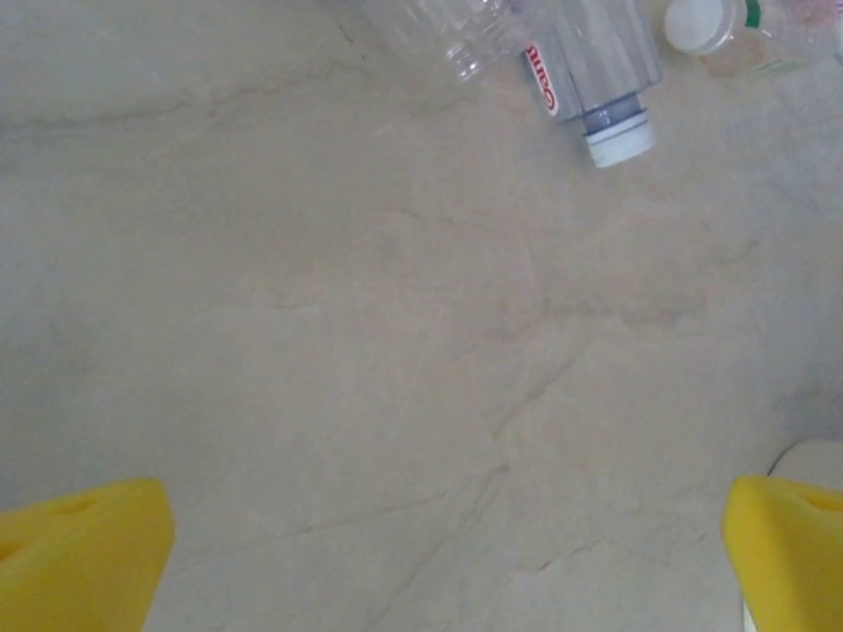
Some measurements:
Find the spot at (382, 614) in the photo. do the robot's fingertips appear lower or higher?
higher
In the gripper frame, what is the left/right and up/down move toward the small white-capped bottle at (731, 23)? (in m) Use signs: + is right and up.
[0.174, 0.077]
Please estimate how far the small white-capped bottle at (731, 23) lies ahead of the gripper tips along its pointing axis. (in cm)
29.9
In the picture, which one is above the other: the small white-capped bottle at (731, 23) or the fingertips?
the small white-capped bottle at (731, 23)
